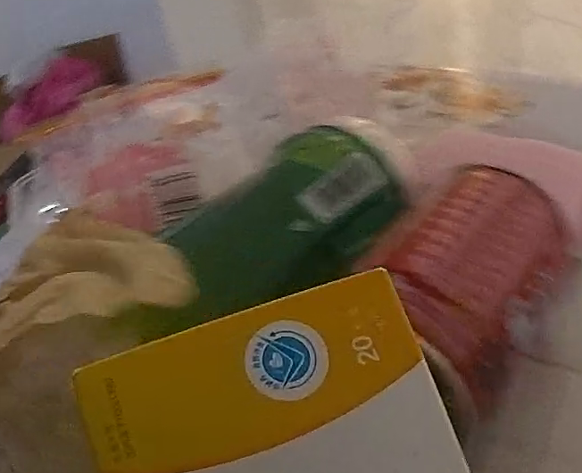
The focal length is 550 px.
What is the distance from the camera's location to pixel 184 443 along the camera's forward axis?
8.8 cm

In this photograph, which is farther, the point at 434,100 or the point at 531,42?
the point at 531,42

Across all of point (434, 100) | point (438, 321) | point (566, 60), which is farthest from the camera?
point (566, 60)

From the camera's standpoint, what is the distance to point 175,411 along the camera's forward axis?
0.092 m

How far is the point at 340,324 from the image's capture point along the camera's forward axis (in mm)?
98

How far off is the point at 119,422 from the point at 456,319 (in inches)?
3.53

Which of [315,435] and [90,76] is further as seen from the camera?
[90,76]

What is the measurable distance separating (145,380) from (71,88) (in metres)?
1.225

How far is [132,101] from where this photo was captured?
0.997 ft

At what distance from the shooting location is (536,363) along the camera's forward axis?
0.188 metres

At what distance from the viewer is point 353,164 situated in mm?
208

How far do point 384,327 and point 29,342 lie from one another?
9.5 cm

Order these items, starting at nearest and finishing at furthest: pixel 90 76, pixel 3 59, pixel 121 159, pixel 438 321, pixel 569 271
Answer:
pixel 438 321 < pixel 569 271 < pixel 121 159 < pixel 90 76 < pixel 3 59

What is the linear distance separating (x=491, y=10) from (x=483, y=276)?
0.973m

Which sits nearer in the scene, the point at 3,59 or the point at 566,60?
the point at 566,60

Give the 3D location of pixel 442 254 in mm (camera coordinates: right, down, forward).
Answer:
(43, 4, 153)

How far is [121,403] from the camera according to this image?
0.309 ft

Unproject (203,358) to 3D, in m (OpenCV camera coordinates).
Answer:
(-0.016, 0.022, 0.097)

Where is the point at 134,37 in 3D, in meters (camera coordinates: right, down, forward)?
(-0.350, -0.468, 1.162)

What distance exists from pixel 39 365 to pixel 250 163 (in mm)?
170

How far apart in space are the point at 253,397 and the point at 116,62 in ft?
4.240

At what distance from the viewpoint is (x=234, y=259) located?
18.1cm

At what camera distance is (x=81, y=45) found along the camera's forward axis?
123.8cm
